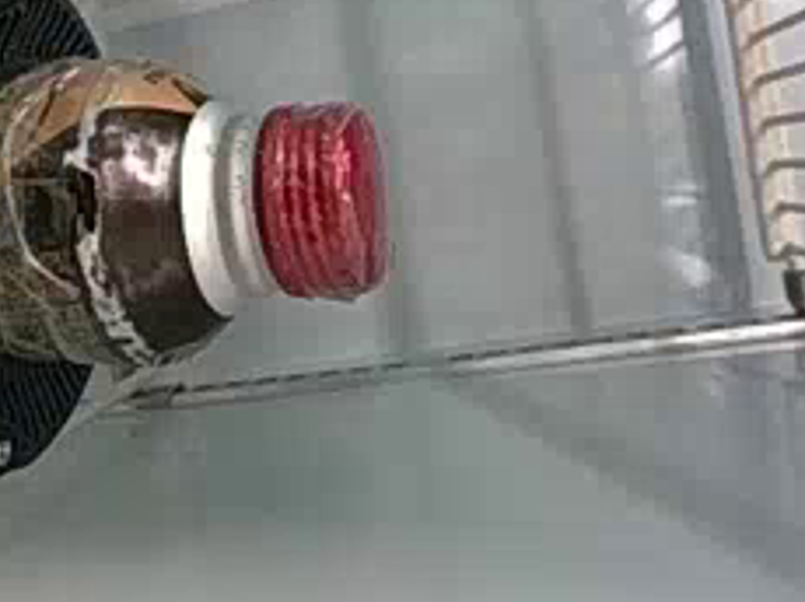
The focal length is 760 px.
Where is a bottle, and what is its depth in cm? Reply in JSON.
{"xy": [61, 218], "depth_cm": 13.3}
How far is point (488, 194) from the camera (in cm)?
34.7
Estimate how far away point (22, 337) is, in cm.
14.3
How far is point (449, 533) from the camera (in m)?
0.173
